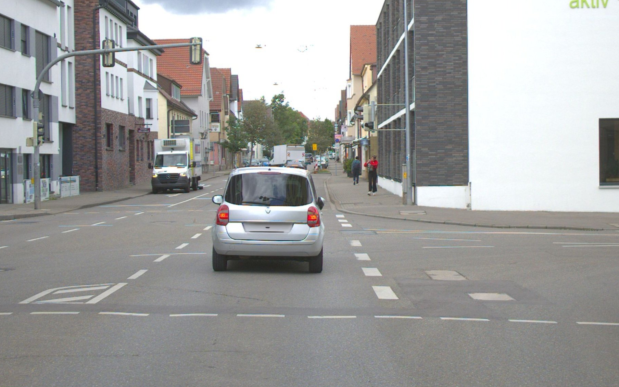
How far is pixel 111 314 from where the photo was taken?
487 inches

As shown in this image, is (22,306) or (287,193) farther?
(287,193)

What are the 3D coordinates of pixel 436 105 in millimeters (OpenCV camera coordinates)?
(4258, -2931, 39271)

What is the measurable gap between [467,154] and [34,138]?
2009cm

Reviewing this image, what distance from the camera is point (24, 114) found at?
49.0 meters

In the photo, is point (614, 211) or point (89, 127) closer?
point (614, 211)

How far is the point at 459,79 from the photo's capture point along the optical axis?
129 feet

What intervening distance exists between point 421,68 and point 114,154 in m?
23.6

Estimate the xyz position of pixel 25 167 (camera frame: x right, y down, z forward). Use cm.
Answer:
(-1188, -106, 4908)

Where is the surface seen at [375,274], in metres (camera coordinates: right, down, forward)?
(0.99, 1.20, 17.56)

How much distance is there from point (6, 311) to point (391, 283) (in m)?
5.53

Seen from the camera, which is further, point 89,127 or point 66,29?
point 89,127

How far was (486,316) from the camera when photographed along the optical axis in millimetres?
12611

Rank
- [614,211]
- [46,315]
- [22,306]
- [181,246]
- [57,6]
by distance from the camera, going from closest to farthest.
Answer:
[46,315], [22,306], [181,246], [614,211], [57,6]

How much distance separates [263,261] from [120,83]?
48.6 metres

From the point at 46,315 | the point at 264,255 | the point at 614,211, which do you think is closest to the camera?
the point at 46,315

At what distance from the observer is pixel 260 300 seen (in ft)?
45.4

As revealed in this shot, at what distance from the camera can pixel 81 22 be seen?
60597 millimetres

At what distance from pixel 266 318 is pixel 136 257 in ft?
27.0

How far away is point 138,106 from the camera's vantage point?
70.0m

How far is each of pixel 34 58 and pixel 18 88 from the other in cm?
250

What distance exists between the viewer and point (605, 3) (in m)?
38.9

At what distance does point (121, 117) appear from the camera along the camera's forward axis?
6396cm
